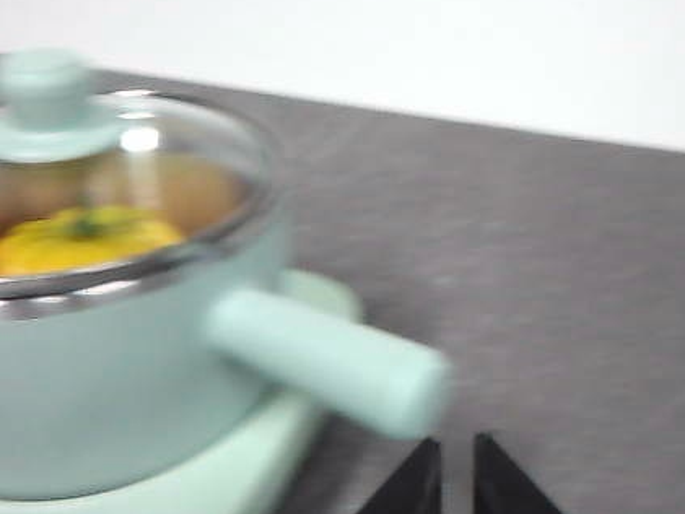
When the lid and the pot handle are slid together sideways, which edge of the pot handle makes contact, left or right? left
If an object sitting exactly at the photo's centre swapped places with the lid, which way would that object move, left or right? left
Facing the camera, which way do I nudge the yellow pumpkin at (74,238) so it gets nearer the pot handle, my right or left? left
